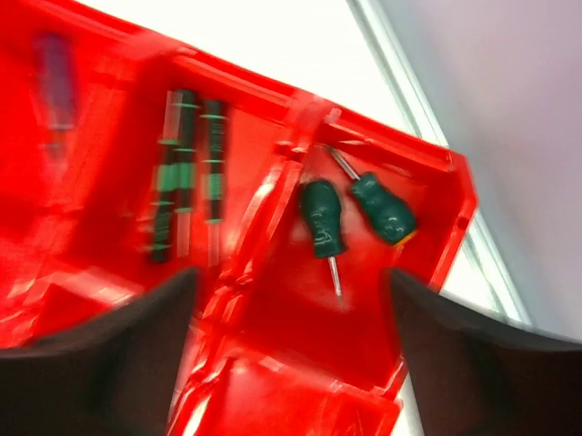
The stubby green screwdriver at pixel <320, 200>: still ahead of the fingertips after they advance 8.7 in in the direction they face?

no

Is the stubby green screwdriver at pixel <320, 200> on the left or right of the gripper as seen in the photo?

Going by the photo, right.

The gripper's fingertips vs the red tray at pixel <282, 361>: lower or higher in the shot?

In the shot, the gripper's fingertips appear higher than the red tray at pixel <282, 361>.

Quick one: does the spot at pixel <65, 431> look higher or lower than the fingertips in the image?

The spot at pixel <65, 431> is lower in the image.

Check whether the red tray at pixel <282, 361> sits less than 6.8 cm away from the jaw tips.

no

